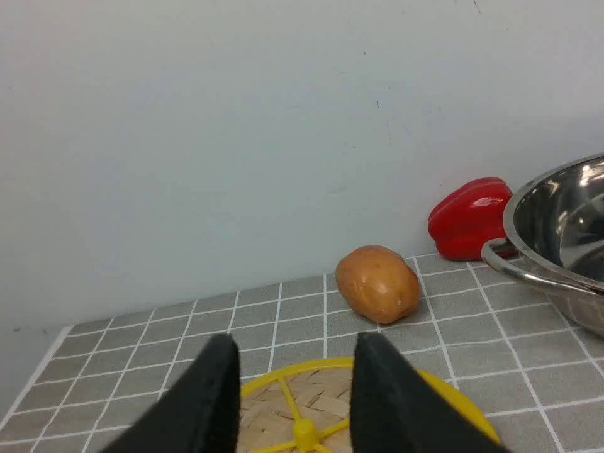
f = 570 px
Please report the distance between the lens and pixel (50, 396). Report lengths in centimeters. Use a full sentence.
The camera is separated from pixel (50, 396) by 50.5 centimeters.
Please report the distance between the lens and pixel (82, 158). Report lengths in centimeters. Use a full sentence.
The camera is separated from pixel (82, 158) by 55.8 centimeters.
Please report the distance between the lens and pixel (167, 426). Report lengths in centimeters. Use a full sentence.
The camera is separated from pixel (167, 426) by 7.9 centimeters.
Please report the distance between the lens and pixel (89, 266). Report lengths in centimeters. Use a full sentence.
The camera is separated from pixel (89, 266) by 60.9 centimeters.
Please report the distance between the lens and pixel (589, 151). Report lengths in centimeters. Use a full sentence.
The camera is separated from pixel (589, 151) by 56.0 centimeters.
